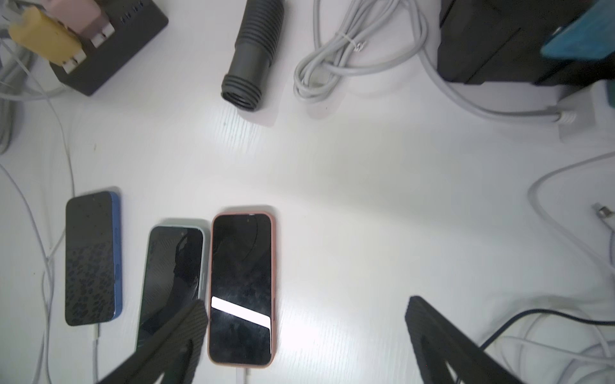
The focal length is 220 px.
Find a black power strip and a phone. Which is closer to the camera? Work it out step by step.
Black power strip: at (137, 19), depth ~ 28.6 cm
Phone: at (242, 260), depth ~ 23.9 cm
Compare the depths: 23.9 < 28.6
Closer to the camera: phone
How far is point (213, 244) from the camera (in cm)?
24.7
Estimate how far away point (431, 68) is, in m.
0.25
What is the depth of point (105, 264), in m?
0.26
